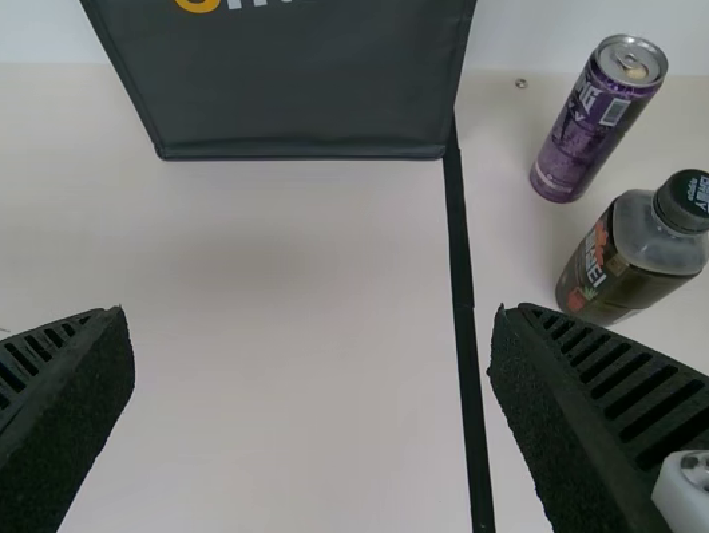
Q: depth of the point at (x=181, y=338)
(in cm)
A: The point at (x=181, y=338) lies at roughly 45.0 cm from the camera.
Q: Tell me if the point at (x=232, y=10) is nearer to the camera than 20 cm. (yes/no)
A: No
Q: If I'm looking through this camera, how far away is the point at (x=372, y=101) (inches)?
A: The range from the camera to the point at (x=372, y=101) is 18.7 in.
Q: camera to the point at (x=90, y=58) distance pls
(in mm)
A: Along the camera's viewing axis, the point at (x=90, y=58) is 591 mm out.
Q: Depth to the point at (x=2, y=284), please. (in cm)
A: The distance from the camera to the point at (x=2, y=284) is 46.9 cm.
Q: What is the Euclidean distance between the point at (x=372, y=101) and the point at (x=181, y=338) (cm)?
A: The real-world distance between the point at (x=372, y=101) and the point at (x=181, y=338) is approximately 26.8 cm.
